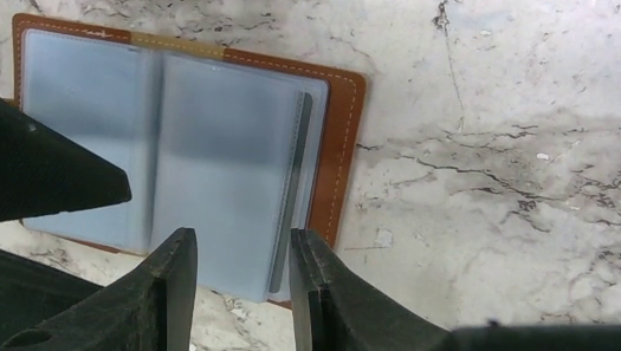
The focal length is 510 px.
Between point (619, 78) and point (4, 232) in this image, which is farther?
point (4, 232)

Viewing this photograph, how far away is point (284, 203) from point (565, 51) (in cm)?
10.9

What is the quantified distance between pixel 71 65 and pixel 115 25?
0.085ft

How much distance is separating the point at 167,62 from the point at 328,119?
0.069 meters

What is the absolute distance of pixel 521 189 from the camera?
185 mm

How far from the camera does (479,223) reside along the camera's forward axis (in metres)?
0.193

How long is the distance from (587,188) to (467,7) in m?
0.073

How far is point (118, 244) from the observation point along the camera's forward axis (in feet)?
0.763

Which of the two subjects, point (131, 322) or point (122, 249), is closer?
point (131, 322)

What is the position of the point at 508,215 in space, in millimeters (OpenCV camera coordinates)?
(70, 14, 189)

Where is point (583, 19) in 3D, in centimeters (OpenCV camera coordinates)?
(8.5, -4.9, 16.6)

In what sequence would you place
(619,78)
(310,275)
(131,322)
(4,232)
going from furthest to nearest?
1. (4,232)
2. (619,78)
3. (310,275)
4. (131,322)

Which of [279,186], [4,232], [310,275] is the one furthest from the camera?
[4,232]

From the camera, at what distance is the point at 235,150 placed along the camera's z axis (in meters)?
0.199

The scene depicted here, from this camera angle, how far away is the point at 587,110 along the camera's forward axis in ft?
0.567

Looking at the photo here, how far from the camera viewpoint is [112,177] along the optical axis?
173mm

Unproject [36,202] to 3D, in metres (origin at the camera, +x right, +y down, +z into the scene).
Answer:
(-0.094, 0.009, 0.168)

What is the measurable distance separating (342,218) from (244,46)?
7.9cm

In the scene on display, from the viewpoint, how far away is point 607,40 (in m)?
0.166

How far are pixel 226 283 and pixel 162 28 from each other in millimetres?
111

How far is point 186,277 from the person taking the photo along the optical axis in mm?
123

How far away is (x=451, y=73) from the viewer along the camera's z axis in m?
0.182

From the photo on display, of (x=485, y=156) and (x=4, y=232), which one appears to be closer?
(x=485, y=156)
